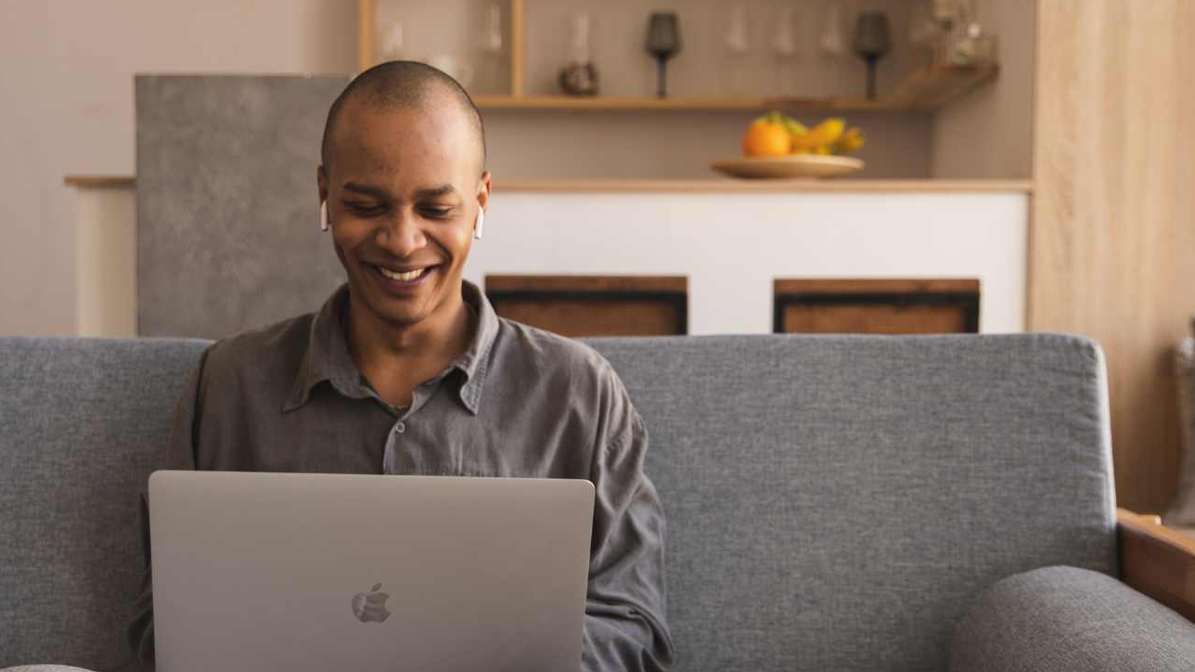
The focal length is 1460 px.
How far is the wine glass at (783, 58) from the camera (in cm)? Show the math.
Opposite edges: (781, 8), (787, 96)
Physical size: about 30.1 cm
Apparent size = sqrt((787 - 781)^2 + (96 - 8)^2) = 88 px
Distance from the camera = focal length * physical size / apparent size = 1460 * 30.1 / 88 = 499.4 cm
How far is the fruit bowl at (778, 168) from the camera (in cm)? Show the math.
Opposite edges: (711, 166), (865, 166)
Physical size: about 38.5 cm
Apparent size = 865 - 711 = 154 px
Distance from the camera = focal length * physical size / apparent size = 1460 * 38.5 / 154 = 365.0 cm
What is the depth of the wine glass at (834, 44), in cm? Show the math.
Opposite edges: (829, 6), (835, 94)
Physical size: about 30.2 cm
Apparent size = sqrt((835 - 829)^2 + (94 - 6)^2) = 88 px
Distance from the camera = focal length * physical size / apparent size = 1460 * 30.2 / 88 = 501.0 cm
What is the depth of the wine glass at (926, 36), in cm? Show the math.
Opposite edges: (927, 2), (921, 60)
Physical size: about 19.4 cm
Apparent size = sqrt((927 - 921)^2 + (60 - 2)^2) = 58 px
Distance from the camera = focal length * physical size / apparent size = 1460 * 19.4 / 58 = 488.3 cm
